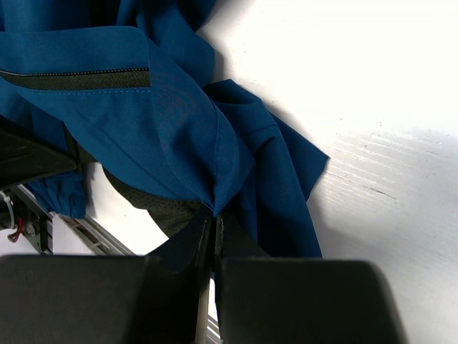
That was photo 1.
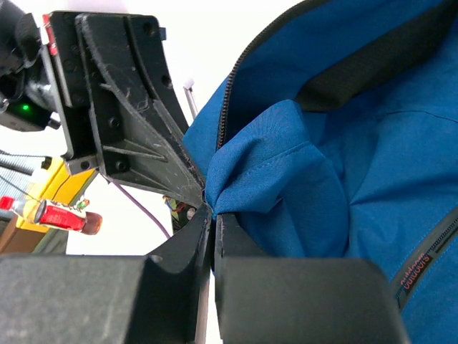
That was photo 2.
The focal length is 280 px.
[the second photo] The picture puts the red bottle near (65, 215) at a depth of 69 cm.
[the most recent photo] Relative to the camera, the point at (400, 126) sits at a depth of 24 cm.
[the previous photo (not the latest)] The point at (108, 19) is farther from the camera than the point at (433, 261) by 5 cm.
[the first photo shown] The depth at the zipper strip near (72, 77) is 15 cm.
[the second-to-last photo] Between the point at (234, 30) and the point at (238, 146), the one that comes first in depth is the point at (238, 146).
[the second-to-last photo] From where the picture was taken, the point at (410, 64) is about 12 cm away.
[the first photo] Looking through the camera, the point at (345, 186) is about 15 cm away.
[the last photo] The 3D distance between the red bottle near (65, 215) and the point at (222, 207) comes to 71 cm.
